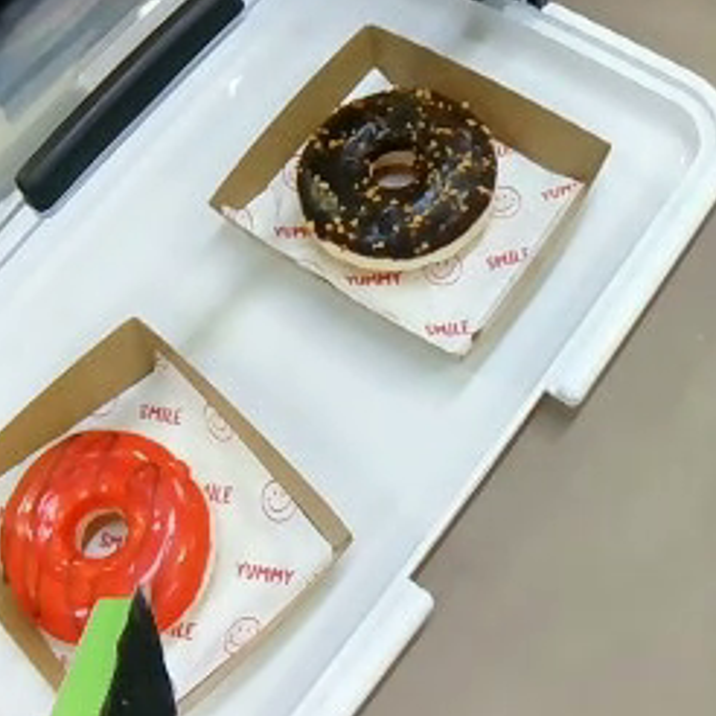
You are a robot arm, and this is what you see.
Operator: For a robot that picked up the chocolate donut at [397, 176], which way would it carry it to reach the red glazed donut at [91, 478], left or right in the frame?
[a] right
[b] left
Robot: [b] left
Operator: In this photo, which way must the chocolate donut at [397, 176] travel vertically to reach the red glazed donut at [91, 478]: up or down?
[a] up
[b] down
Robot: [b] down
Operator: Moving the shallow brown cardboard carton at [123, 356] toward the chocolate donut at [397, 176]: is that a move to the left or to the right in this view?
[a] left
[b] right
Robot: [b] right
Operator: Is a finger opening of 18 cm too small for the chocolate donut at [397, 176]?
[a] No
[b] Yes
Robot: [a] No
